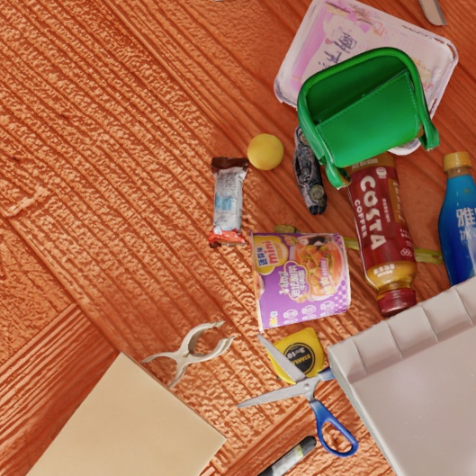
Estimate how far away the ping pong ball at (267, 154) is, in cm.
91.7
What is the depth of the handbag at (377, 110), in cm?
84.7
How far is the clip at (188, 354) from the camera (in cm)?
90.1
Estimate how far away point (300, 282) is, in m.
0.821
